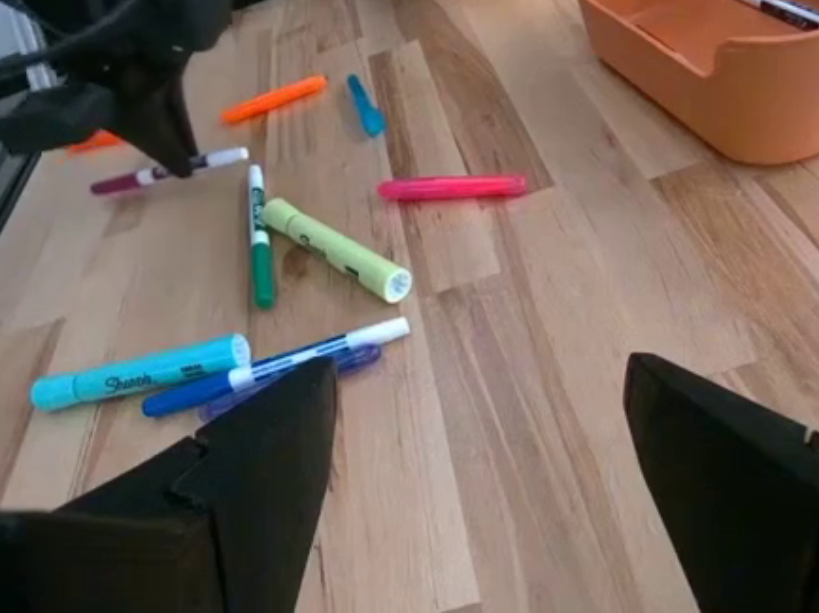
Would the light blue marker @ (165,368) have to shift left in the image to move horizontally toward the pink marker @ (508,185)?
no
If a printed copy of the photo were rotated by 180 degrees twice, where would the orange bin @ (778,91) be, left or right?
right
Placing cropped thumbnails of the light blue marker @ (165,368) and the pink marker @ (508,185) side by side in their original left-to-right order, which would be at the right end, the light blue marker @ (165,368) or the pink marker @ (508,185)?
the pink marker
